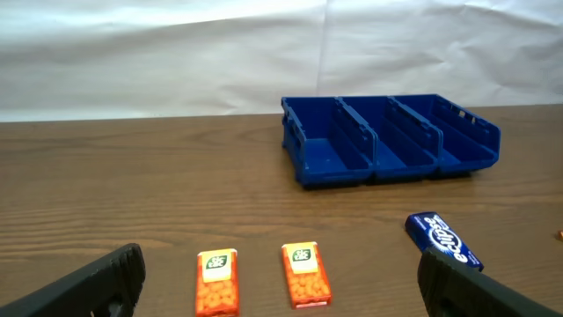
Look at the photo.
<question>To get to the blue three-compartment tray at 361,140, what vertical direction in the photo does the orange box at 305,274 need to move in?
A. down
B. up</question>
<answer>B</answer>
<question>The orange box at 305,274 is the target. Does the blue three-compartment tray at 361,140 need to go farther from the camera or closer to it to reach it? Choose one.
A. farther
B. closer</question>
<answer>B</answer>
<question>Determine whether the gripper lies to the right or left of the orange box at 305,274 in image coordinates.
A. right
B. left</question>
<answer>B</answer>
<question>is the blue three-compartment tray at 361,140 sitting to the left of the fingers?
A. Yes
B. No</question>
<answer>B</answer>
